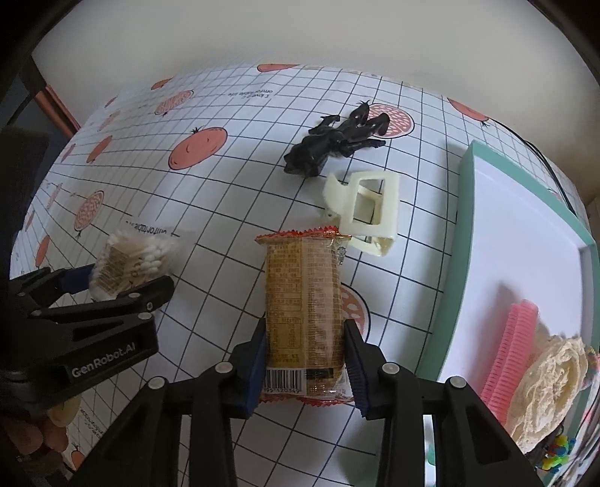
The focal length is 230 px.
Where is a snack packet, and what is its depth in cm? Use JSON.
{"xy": [303, 311], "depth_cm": 10.7}
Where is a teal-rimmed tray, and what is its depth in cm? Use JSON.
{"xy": [465, 195], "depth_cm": 13.9}
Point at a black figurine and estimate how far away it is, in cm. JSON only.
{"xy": [330, 142], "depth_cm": 15.3}
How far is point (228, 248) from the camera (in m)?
0.158
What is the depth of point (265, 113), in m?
0.211
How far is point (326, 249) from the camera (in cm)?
11.8
